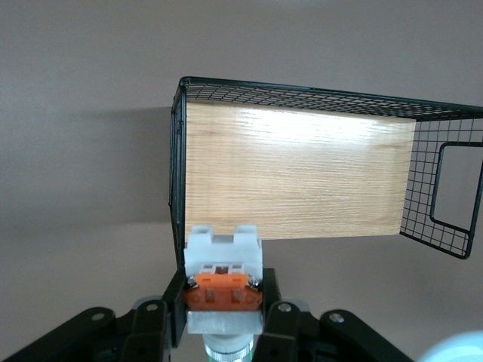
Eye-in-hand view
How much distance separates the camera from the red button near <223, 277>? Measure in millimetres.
Close to 135 millimetres.
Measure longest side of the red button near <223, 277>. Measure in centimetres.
Estimated 3.6 centimetres.
